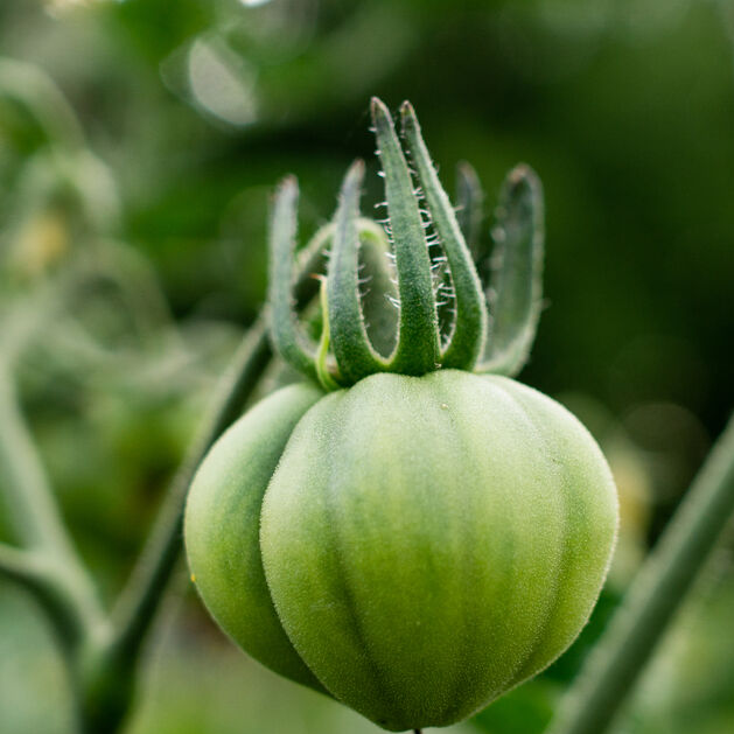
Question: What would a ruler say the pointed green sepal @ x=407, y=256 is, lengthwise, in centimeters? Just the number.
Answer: 2.5

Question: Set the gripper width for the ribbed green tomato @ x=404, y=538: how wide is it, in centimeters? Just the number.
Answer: 3.8

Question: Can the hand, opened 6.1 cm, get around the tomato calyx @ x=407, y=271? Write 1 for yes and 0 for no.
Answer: 1

